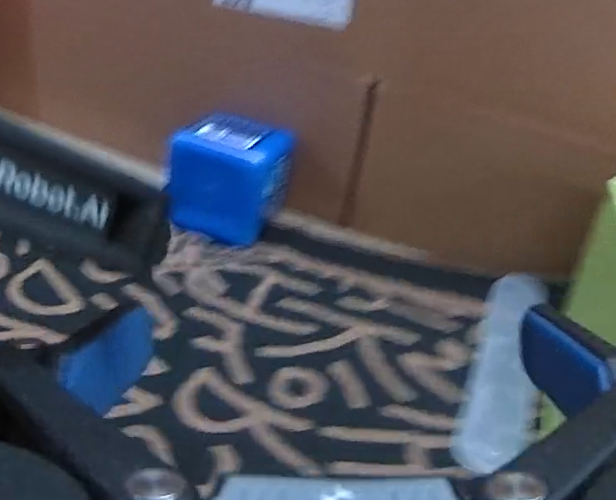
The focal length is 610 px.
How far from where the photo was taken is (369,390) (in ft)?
0.841

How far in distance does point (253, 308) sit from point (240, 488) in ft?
0.755

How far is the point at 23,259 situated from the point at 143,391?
0.106 m

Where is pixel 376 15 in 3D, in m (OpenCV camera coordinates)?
(0.036, -0.124, 0.307)

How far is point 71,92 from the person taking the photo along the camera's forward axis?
0.398 meters

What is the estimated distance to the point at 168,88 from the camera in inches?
14.56

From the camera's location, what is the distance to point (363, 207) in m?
0.366

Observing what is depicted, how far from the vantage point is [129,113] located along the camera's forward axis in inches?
15.30

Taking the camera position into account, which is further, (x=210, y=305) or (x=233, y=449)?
(x=210, y=305)

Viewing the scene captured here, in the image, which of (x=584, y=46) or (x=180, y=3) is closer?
(x=584, y=46)

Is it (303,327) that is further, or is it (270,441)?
(303,327)

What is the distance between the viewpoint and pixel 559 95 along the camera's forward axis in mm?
297

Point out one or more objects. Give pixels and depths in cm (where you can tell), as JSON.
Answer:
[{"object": "box", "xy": [604, 267]}, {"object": "cube", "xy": [225, 185], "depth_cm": 31.6}, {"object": "tube", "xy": [497, 366], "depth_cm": 27.5}]

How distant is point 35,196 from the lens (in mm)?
101

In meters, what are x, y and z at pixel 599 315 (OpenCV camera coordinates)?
(0.116, 0.029, 0.227)

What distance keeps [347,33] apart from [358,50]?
0.011 m

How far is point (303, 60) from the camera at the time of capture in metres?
0.332

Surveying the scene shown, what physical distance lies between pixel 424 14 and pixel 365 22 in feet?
0.107
